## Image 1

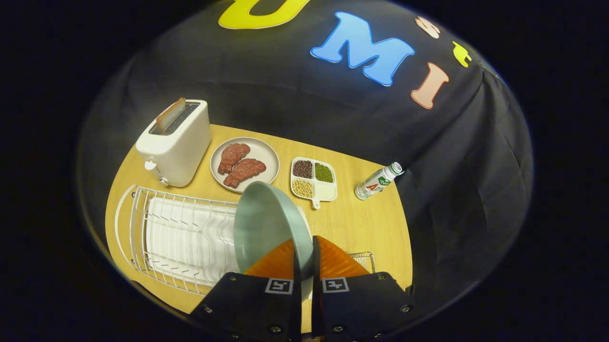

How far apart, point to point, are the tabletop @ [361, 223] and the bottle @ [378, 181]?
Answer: approx 6.6 inches
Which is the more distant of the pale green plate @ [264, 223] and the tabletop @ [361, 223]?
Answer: The tabletop lies farther out.
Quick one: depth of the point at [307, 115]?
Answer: I'd estimate 22.6 inches.
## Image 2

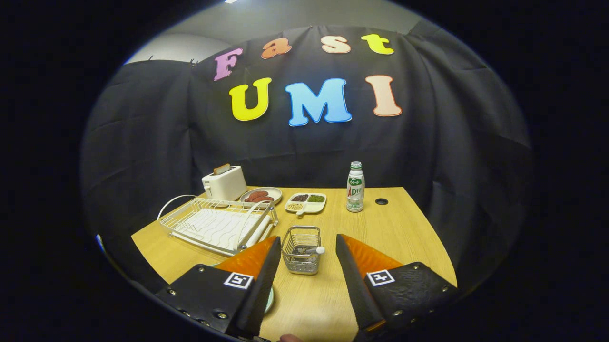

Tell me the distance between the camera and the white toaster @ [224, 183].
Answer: It's about 24.6 inches away.
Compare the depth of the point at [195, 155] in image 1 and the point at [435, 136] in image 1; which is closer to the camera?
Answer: the point at [195, 155] in image 1
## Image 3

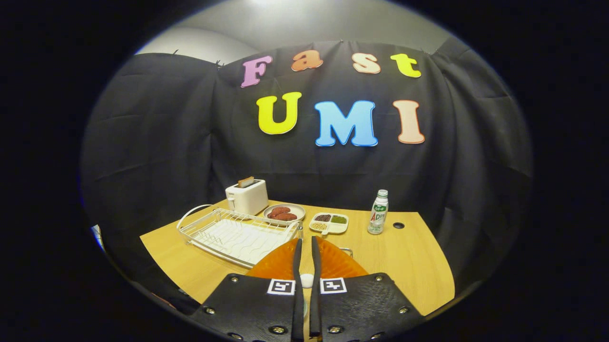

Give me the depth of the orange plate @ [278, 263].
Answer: Its depth is about 3.5 inches.
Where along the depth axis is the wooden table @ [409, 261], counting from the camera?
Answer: Around 13.2 inches.
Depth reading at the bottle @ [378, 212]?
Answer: Roughly 19.9 inches.
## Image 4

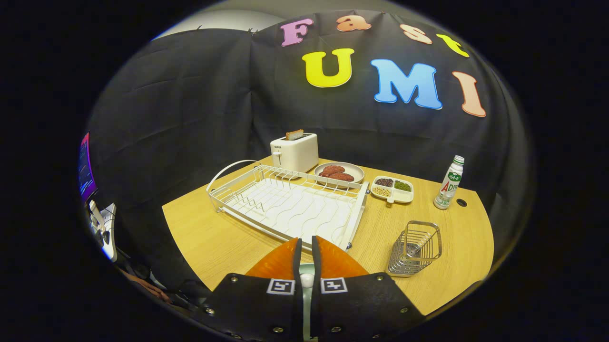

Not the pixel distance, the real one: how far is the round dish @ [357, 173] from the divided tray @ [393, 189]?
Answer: Straight line: 7.0 inches.
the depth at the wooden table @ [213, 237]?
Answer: Roughly 11.9 inches.
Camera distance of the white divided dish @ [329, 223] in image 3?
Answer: Looks like 24.6 inches.
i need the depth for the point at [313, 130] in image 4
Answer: Maybe 32.5 inches.
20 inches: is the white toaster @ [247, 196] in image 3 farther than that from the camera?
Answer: yes
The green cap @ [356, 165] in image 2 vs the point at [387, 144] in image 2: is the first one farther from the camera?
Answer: no
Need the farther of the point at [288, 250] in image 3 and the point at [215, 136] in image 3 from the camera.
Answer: I think the point at [215, 136] in image 3.
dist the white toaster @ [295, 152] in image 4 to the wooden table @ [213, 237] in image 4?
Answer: Looks like 16.1 inches.
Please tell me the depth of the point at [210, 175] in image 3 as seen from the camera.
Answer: Roughly 39.6 inches.
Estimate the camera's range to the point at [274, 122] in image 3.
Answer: 34.1 inches from the camera.
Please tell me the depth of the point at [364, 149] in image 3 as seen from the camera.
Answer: 31.2 inches, roughly.
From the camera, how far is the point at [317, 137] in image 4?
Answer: It's about 32.8 inches away.
